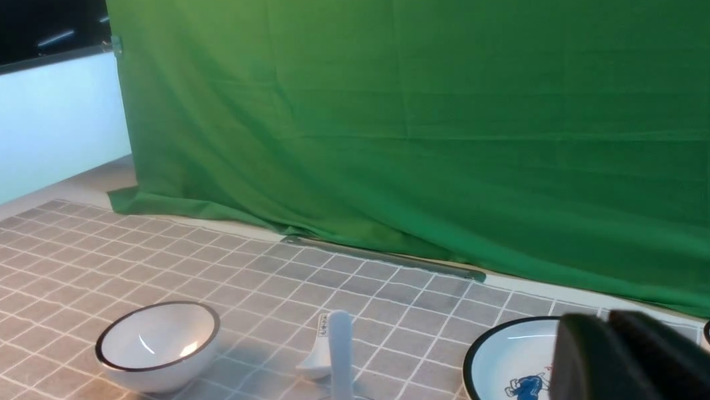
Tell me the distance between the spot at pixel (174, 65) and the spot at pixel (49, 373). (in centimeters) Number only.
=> 47.0
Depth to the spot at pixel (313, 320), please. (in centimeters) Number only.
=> 67.6
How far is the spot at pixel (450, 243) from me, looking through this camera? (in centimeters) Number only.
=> 75.9
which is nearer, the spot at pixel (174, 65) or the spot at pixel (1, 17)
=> spot at pixel (174, 65)
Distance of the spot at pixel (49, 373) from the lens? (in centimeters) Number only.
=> 62.7
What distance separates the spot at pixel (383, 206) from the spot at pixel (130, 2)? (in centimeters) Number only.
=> 49.1
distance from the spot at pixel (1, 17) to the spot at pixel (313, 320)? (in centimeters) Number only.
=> 101.4
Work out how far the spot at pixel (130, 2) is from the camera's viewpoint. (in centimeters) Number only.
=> 91.5
